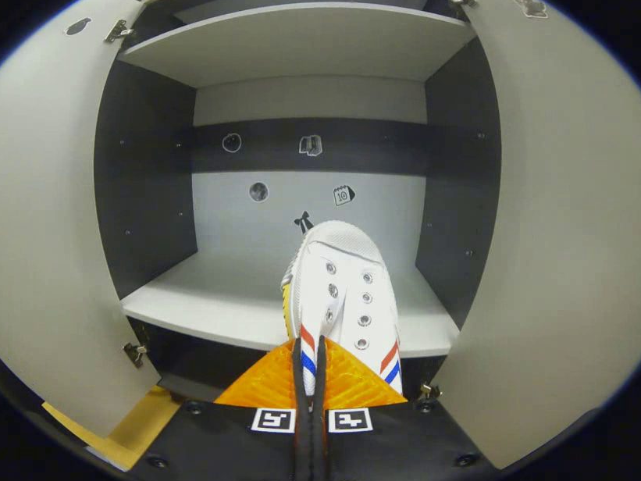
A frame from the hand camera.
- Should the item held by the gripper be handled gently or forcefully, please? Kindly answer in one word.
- Gently
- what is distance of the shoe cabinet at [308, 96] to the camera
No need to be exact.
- 0.42 m
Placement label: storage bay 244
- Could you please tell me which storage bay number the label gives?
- Bay 244
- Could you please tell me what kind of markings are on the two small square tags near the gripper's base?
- Black-and-white fiducial marker patterns
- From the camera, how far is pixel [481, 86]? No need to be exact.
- 0.19 m
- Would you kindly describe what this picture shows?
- A gripper with orange fingers holds a white sneaker with red and blue stripes in front of an open cabinet with pale shelves and dark side walls.
